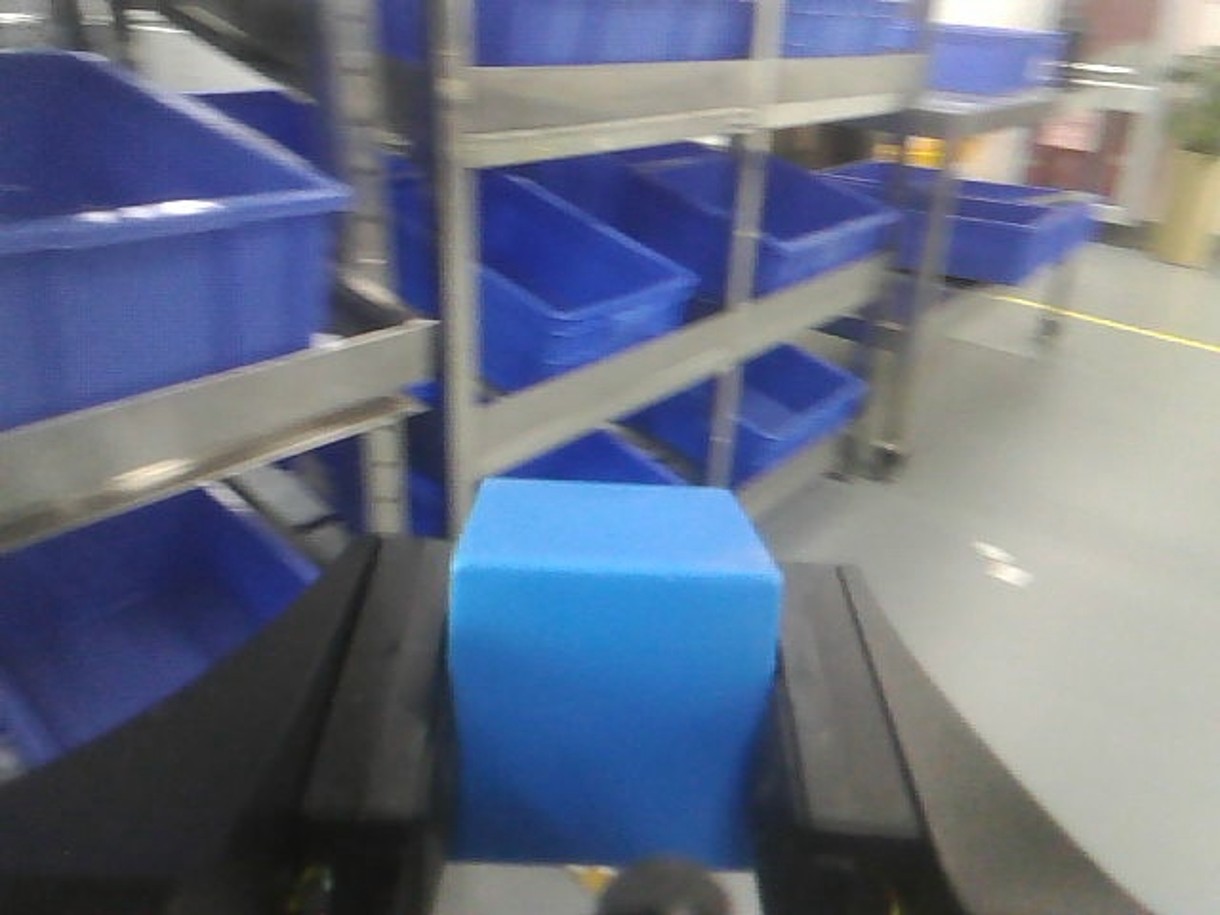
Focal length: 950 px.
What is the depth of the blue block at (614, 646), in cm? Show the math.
Actual size ≈ 4.2 cm
Edges: (605, 863), (621, 484)
Size in pixels = √((621 - 605)² + (863 - 484)²) = 379 px
Depth = focal length · actual size / size in pixels = 950 · 4.2 / 379 = 10.5 cm
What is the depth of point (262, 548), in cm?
130.5
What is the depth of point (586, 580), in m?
0.092
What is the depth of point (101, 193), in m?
0.915
